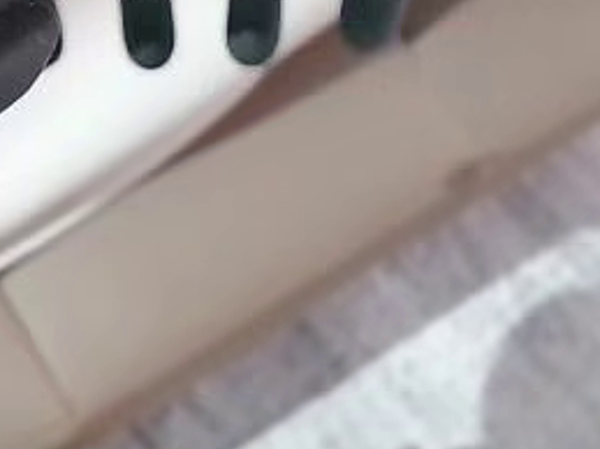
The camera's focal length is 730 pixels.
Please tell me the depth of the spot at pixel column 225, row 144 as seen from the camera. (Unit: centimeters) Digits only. 32.4
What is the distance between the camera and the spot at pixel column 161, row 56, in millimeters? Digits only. 168
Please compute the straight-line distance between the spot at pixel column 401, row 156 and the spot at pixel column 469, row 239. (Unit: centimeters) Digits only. 22.5
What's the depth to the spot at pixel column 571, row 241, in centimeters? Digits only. 57.3
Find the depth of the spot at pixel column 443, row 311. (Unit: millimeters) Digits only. 542
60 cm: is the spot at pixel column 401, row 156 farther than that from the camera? no
